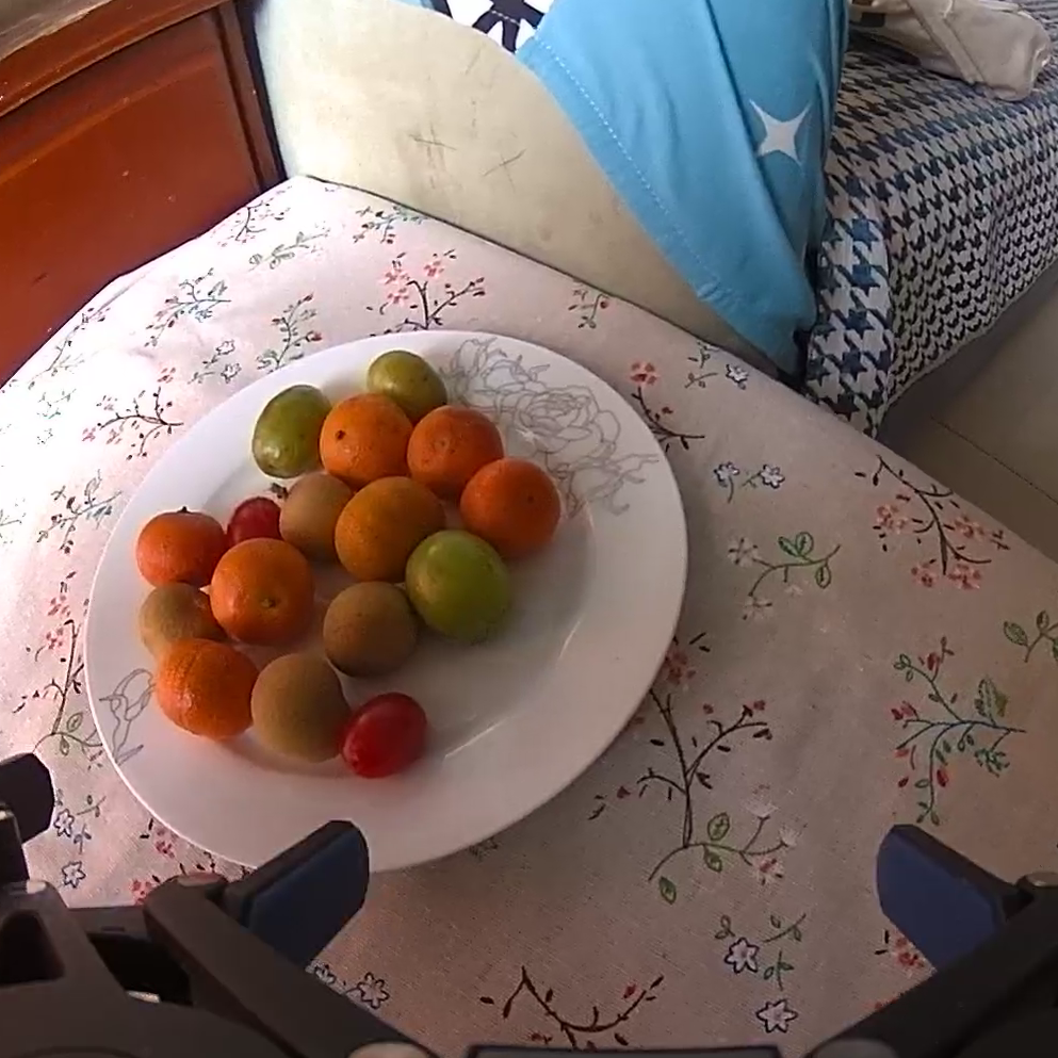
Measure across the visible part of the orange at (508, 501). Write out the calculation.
True size ≈ 2.9 cm
Opposite edges: (474, 475), (551, 535)
Size in pixels = √((551 − 474)² + (535 − 475)²) = 98 px
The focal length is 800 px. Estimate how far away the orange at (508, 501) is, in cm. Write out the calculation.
Depth = focal length × true size ÷ size in pixels = 800 × 2.9 ÷ 98 = 23.7 cm
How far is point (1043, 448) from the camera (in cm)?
74.4
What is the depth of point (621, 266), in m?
0.29
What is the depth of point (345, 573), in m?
0.24
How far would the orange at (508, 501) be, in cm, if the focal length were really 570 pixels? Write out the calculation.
Depth = focal length × true size ÷ size in pixels = 570 × 2.9 ÷ 98 = 16.9 cm
